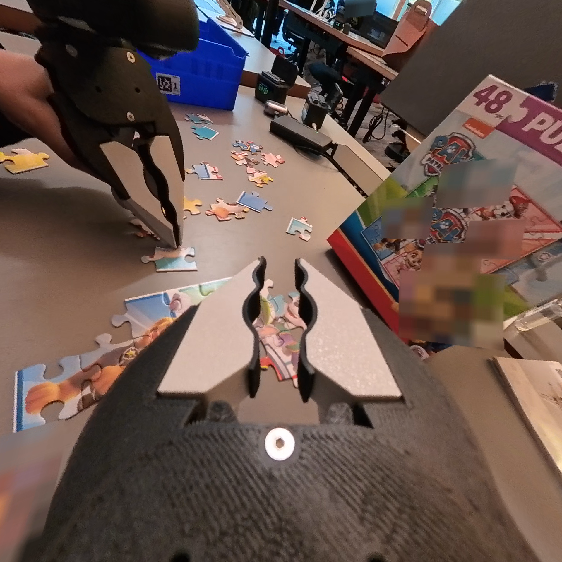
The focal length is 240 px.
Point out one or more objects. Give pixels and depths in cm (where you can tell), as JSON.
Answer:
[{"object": "black adapter", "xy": [301, 133], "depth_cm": 49.0}, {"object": "blue bin", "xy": [206, 79], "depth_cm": 44.9}, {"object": "booklet", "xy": [532, 395], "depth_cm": 27.7}, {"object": "puzzle box", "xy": [380, 231]}]

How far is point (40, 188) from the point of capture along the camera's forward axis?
0.815 feet

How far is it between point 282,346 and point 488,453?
0.220 meters

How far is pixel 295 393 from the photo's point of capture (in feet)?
0.667

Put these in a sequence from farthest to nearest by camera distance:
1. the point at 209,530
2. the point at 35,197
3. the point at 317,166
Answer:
the point at 317,166 → the point at 35,197 → the point at 209,530

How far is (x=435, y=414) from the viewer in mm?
59

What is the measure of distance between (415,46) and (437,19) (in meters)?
3.590

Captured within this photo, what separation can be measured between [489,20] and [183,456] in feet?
1.535

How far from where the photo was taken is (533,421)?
25.5 centimetres

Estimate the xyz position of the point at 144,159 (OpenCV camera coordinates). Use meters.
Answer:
(-0.124, -0.110, 0.214)

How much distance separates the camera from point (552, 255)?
182mm

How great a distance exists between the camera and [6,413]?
144mm

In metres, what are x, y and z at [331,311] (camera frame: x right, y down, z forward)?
(0.020, 0.012, 0.092)

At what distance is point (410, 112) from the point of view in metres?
0.311

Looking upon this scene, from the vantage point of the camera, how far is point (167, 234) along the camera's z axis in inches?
9.24

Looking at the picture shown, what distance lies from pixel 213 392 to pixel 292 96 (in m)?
0.889

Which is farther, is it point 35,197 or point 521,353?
point 521,353
